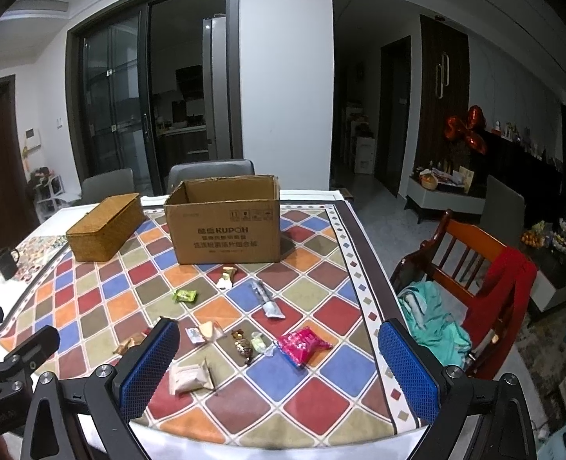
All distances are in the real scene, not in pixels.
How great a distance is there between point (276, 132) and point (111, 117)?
138.9cm

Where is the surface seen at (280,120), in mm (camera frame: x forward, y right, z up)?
(1457, -13, 714)

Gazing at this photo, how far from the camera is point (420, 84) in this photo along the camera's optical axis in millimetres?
1885

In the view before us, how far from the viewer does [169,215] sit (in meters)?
0.444

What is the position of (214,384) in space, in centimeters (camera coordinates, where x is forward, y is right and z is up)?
(27.6, -9.5, -21.3)

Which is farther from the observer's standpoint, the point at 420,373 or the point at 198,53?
the point at 198,53

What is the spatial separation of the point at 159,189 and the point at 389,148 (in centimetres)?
288.4

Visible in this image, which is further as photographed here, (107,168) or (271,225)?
(107,168)

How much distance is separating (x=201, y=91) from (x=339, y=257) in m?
3.769

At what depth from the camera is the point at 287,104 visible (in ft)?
4.603

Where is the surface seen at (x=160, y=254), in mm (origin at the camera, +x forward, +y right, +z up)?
(548, -306, -57)

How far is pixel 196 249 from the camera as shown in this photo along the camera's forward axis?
0.490m

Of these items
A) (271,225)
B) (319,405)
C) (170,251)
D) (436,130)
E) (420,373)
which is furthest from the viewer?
(436,130)

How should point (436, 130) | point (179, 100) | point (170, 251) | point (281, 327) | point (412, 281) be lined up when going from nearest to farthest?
point (281, 327)
point (170, 251)
point (412, 281)
point (436, 130)
point (179, 100)

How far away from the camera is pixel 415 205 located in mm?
2354

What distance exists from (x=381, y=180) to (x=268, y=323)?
340.8cm

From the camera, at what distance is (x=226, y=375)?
0.291 m

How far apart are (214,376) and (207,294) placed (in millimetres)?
176

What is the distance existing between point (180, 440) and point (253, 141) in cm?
158.1

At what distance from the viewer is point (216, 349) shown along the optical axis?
331 mm

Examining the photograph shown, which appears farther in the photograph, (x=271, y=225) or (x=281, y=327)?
(x=271, y=225)

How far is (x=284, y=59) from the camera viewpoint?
1247mm

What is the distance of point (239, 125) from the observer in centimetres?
147.0
